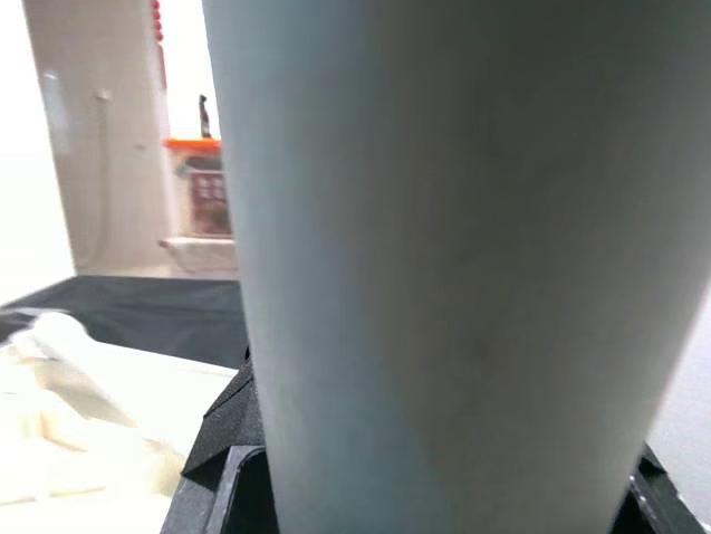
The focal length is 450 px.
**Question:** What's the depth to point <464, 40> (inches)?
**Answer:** Approximately 1.6 in

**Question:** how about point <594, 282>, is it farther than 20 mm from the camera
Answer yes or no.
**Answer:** Yes

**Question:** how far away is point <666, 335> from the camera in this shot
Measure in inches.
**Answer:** Approximately 2.2 in

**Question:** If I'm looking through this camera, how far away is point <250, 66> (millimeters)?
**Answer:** Approximately 48 mm

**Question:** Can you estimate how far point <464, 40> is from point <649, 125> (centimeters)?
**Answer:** Approximately 2.1 cm

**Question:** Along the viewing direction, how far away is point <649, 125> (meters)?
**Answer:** Approximately 0.045 m

